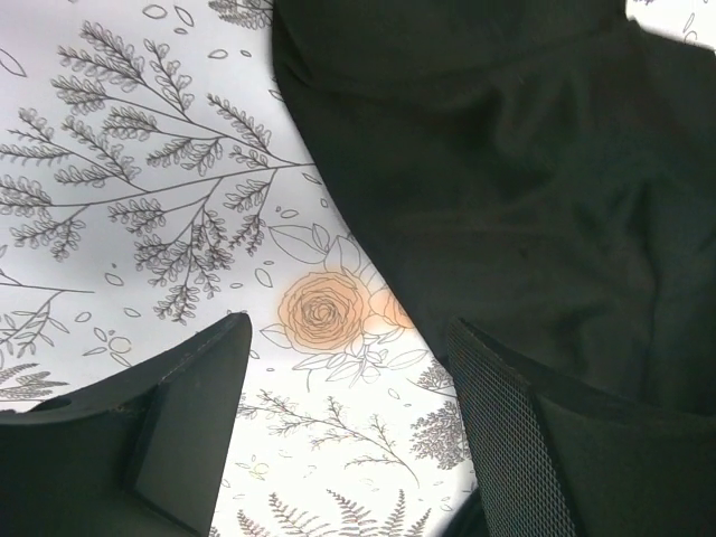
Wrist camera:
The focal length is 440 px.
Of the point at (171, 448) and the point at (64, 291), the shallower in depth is the point at (171, 448).
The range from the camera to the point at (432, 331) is 20.3 cm.
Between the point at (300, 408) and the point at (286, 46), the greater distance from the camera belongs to the point at (300, 408).
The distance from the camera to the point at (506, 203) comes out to 18.3 cm.
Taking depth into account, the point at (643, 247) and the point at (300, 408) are 18.1 cm apart.
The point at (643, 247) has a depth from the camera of 20.7 cm.
